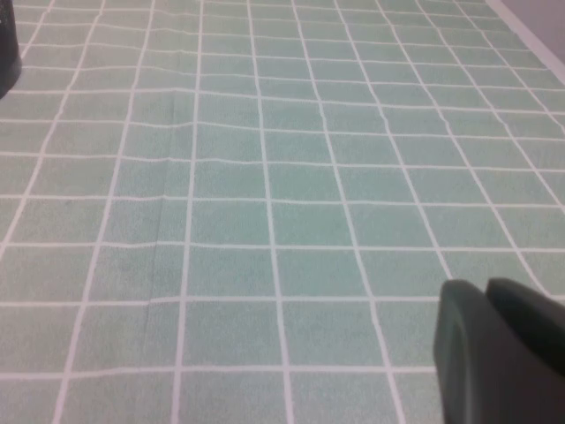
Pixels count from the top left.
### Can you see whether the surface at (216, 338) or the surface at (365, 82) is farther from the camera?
the surface at (365, 82)

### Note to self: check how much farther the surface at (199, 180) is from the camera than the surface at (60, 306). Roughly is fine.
0.09 m

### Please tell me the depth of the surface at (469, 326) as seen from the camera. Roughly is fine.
0.10 m

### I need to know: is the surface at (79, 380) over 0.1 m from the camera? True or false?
true

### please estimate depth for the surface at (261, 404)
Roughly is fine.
0.24 m

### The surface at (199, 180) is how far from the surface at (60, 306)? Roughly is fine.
0.12 m

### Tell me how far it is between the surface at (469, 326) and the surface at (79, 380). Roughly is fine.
0.20 m

